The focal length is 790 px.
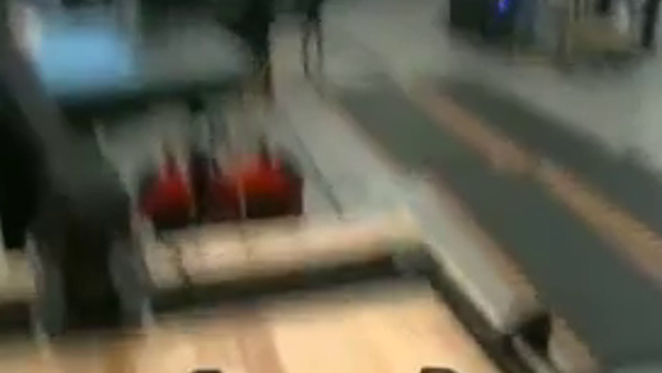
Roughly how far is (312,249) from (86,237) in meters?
0.30

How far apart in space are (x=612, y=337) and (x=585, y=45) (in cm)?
320.0

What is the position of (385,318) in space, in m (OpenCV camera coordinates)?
(0.057, 0.142, 0.850)

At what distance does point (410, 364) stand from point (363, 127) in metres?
3.44

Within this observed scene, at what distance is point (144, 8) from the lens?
1.796ft

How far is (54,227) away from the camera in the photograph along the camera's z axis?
0.74 metres

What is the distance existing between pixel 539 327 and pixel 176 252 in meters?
0.43

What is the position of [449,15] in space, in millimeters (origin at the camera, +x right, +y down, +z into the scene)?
(725, -1060, 5216)

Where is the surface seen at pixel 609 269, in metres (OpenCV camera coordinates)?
(0.965, 0.296, 2.854)

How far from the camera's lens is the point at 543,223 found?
3.21m

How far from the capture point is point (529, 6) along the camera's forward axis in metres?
5.13

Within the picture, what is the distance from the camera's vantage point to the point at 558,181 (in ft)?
11.86

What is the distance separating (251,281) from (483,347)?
0.27 meters

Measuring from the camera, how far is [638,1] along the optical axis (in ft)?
16.97

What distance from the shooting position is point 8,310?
2.668ft

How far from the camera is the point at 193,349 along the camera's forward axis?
78.4 cm

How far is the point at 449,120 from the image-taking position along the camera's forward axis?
430.5cm
